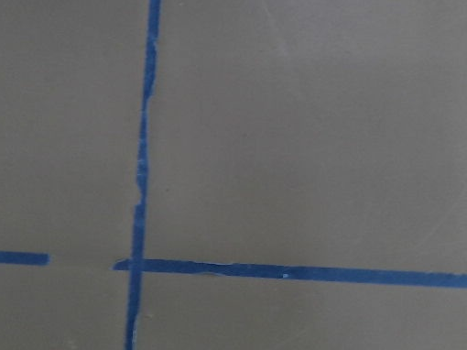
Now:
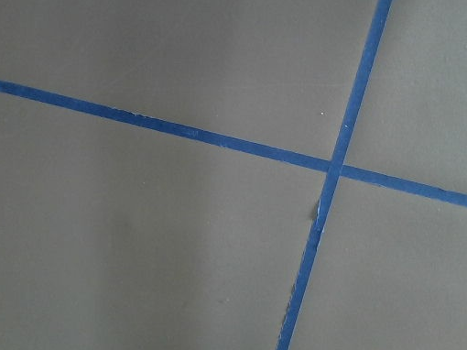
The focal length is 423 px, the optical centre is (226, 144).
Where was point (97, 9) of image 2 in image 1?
[384, 166]
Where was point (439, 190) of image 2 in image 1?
out of view
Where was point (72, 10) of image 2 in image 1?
[356, 173]
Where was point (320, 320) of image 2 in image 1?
out of view
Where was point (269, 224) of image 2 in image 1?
out of view
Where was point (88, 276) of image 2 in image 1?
out of view
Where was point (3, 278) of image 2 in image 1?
out of view
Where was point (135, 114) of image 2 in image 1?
[454, 274]
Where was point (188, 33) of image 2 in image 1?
out of view
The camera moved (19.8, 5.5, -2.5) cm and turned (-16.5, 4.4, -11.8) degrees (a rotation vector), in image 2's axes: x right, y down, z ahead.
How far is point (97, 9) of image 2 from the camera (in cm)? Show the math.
In image 1: (384, 166)
Lens distortion: small
Without the rotation = (384, 166) rotated by (16.5, -4.4, 11.8) degrees = (355, 73)
Parallax in x = 355 − 97 = 258 px
Pixels from centre = 355 − 226 = 129 px
Depth = (focal length × move right − pixels from centre × move ahead) / parallax = (423 × 19.8 − 129 × (-2.5)) / 258 = (8375.4 − (-322.5)) / 258 = 8697.9 / 258 = 33.7 cm
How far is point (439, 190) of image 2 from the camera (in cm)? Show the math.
In image 1: out of view, so can't triangulate
Depth by eye ≈ 34.4 cm
